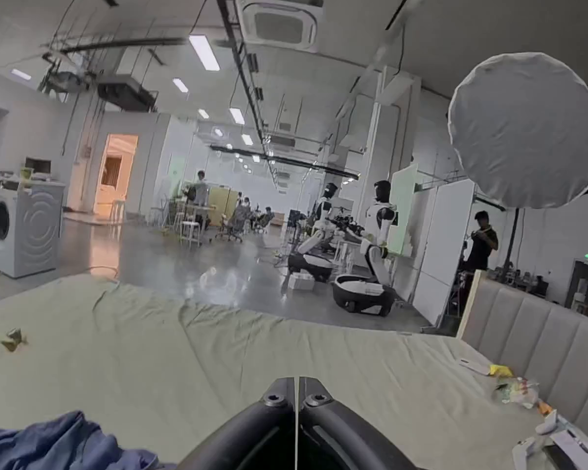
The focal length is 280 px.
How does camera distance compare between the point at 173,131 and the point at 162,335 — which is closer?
the point at 162,335

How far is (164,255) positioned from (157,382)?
4.05 m

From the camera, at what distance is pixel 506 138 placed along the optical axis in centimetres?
106.7

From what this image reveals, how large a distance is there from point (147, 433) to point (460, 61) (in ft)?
22.28

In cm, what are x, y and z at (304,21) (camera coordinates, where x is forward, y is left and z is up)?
(275.8, -11.7, 259.5)

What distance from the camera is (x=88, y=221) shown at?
17.171 feet

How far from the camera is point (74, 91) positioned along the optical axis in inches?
206.60

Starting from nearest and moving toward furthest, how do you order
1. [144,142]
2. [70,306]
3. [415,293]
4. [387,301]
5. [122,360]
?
[122,360]
[70,306]
[387,301]
[415,293]
[144,142]

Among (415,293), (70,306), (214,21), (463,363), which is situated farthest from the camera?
(214,21)

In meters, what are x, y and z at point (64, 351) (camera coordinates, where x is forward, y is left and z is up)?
(0.511, 0.593, -0.284)

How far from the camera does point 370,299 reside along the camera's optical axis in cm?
298.0

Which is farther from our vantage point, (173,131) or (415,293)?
(173,131)

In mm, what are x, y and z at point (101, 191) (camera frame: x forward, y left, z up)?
(6318, 5157, 1257)

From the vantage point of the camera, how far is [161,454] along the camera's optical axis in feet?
1.11

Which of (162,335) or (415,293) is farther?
(415,293)

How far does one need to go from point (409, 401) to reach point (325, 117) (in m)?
8.47

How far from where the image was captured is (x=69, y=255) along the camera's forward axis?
288.7cm

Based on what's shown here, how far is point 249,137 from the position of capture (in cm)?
770.8

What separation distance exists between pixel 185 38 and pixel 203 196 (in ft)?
11.39

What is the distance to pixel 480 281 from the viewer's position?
3.992 ft

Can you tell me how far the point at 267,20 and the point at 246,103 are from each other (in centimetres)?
472.8

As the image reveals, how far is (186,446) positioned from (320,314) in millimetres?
2534

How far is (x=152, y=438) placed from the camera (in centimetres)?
36.7
